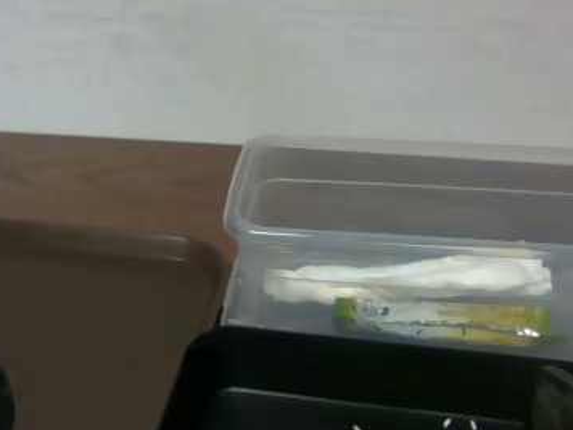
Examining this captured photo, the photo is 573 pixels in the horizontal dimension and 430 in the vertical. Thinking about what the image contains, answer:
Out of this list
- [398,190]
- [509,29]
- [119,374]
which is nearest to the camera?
[119,374]

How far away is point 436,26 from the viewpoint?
21.38 inches

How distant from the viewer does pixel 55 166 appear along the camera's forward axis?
55.5 centimetres

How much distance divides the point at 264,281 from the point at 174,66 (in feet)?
1.188

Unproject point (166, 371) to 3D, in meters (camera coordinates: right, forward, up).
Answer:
(-0.073, 0.314, -0.095)

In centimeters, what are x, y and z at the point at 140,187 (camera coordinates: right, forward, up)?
(-14.8, 52.3, 2.8)

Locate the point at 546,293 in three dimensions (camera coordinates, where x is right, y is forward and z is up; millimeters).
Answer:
(156, 320, -48)

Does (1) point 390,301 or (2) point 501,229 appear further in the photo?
(2) point 501,229

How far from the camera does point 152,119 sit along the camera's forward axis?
614mm

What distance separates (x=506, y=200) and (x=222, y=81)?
335mm

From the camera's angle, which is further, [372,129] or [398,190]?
[372,129]

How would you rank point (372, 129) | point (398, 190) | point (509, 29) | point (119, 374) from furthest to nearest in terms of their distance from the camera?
point (372, 129), point (509, 29), point (398, 190), point (119, 374)

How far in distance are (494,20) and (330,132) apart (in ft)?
0.664

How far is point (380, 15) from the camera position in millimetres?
541

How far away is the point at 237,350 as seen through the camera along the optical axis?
297 mm

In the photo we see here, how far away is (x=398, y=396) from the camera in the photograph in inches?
11.75

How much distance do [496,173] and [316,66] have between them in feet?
0.856

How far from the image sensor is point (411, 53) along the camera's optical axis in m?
0.559

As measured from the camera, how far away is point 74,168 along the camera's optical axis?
0.553m

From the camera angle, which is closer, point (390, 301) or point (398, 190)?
point (390, 301)

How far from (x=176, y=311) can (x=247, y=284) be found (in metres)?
0.053

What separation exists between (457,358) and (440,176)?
14.3 cm

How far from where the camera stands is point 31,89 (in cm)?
60.4
